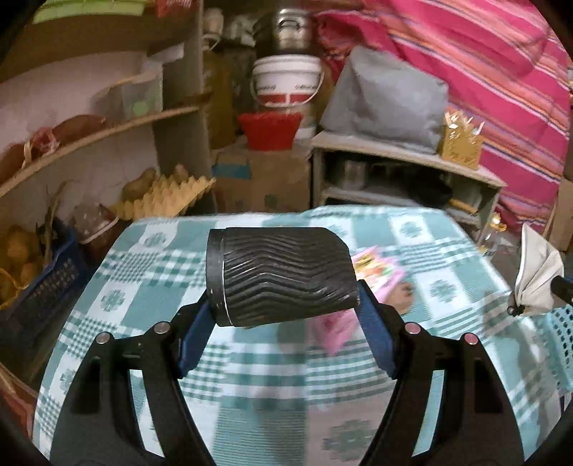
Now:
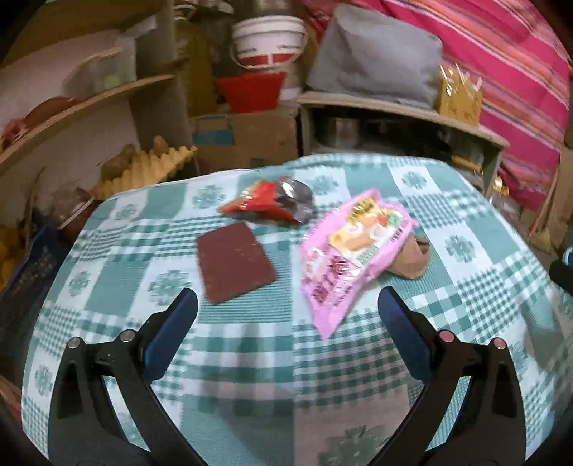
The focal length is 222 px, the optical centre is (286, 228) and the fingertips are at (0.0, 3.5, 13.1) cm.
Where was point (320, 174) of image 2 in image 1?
[331, 223]
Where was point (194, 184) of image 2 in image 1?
[222, 222]
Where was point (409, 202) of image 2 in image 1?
[404, 251]
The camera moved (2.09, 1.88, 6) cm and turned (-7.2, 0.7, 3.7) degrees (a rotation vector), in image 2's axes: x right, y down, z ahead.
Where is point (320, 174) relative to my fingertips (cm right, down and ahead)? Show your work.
Match in image 1: (331, 223)
Lens distortion: too large to triangulate
Estimated depth ~ 31.9 cm
Right of the camera ~ 5.0 cm
Down from the camera ~ -8.0 cm
Offset = (right, down, depth) - fingertips = (5.0, -8.0, 31.9) - (0.0, 3.5, 13.1) = (5.0, -11.5, 18.8) cm
Between the fingers? no
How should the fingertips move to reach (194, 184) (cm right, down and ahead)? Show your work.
Match in image 1: (222, 222)
Lens distortion: too large to triangulate
Estimated depth ~ 31.5 cm
Right of the camera ~ -14.0 cm
Down from the camera ~ -6.7 cm
Offset = (right, down, depth) - fingertips = (-14.0, -6.7, 31.5) - (0.0, 3.5, 13.1) = (-14.0, -10.2, 18.4) cm
Between the fingers? no
